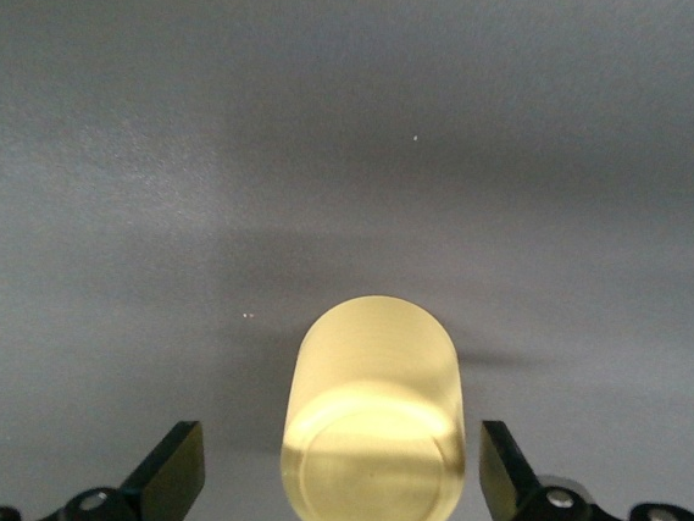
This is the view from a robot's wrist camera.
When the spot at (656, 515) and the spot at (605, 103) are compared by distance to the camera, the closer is the spot at (656, 515).
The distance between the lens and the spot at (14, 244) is 226mm.
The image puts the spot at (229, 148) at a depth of 213mm.
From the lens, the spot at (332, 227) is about 214mm away.
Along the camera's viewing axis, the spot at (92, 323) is 228mm out.
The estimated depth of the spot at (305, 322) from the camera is 221mm.
